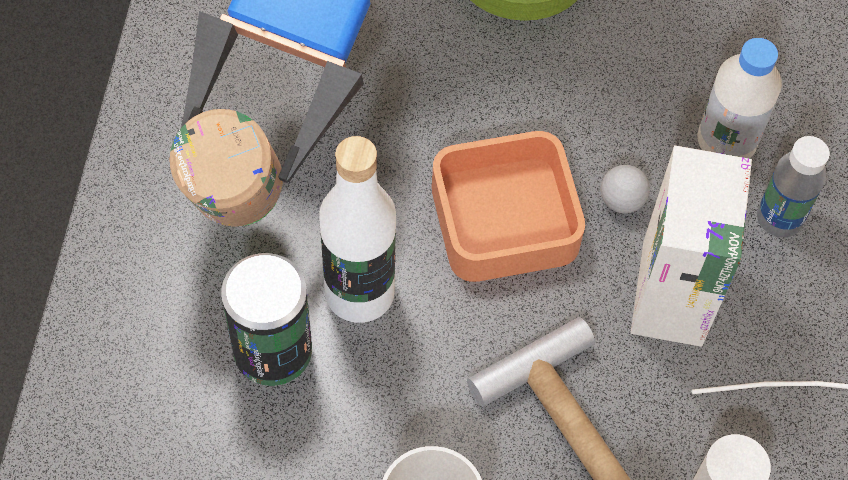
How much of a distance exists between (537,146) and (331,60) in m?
0.230

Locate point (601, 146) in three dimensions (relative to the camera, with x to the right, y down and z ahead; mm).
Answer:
(161, -85, 1428)

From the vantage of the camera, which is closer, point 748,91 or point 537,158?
point 748,91

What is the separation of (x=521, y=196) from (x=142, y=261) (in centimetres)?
33.7

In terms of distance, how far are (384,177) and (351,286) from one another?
0.527 feet

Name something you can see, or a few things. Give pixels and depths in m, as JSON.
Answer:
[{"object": "ball", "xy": [625, 189], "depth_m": 1.362}, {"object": "can", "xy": [268, 318], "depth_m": 1.207}]

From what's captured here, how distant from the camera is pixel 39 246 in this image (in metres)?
2.358

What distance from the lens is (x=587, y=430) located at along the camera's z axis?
127.4 cm

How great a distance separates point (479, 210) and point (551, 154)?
8.2 cm

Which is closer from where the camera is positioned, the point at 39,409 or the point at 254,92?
the point at 39,409

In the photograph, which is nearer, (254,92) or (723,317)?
(723,317)

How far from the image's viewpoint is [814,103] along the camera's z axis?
1.456 metres

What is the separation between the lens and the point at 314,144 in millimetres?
1263

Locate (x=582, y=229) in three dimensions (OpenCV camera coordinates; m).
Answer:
(0.135, -0.009, 1.342)

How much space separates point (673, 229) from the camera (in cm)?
120.2

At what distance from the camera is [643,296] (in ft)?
4.188

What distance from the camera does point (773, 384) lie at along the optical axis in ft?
4.331

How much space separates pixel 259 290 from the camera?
1218mm
